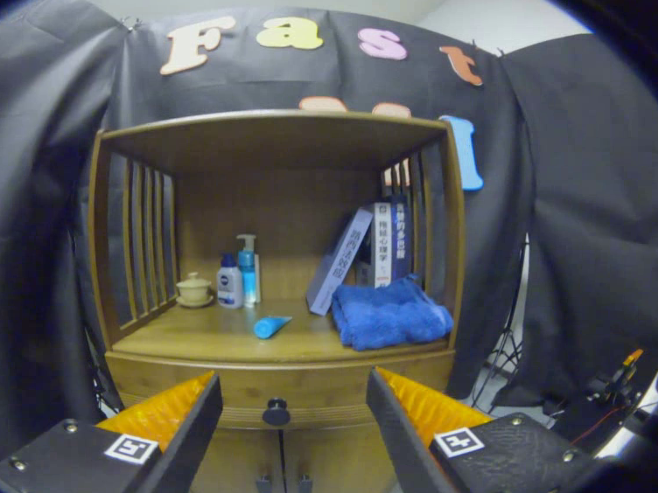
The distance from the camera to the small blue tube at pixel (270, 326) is 0.43 metres.
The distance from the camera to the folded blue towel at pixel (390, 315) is 0.39 metres.
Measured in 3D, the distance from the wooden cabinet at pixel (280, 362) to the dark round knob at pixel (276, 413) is 0.08 metres.
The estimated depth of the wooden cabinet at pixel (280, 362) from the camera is 0.35 metres.
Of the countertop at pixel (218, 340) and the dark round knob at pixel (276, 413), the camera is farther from the countertop.
